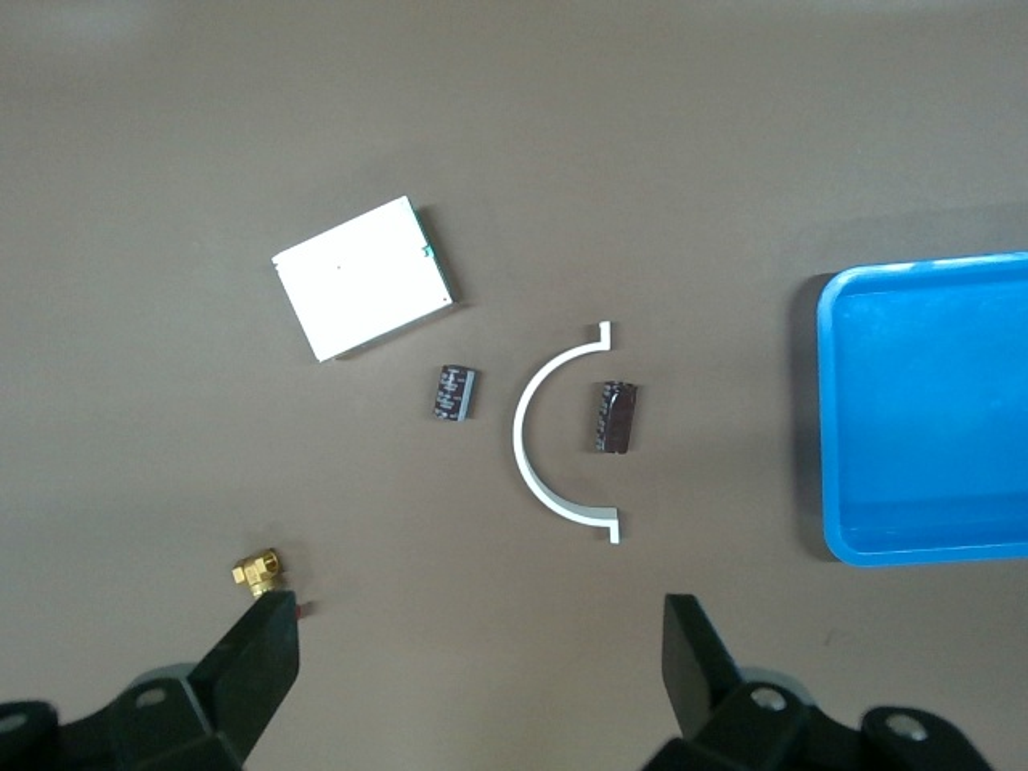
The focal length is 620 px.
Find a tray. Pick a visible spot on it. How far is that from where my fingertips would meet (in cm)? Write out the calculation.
Where the fingertips would meet: at (480, 627), depth ≈ 16.4 cm
Tray: at (922, 341), depth ≈ 55.0 cm
Forward = object depth − fingertip depth = 55.0 − 16.4 = 38.6 cm
Right of the fingertips ≈ 37.0 cm
Down from the fingertips ≈ -10.8 cm
Total distance = √(forward² + right² + down²) = √(38.6² + 37.0² + (-10.8)²) = 54.5 cm
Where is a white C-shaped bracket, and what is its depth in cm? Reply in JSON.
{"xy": [587, 514], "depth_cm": 56.8}
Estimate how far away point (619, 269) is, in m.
0.559
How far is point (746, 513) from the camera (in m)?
0.578
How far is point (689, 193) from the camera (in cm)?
54.9
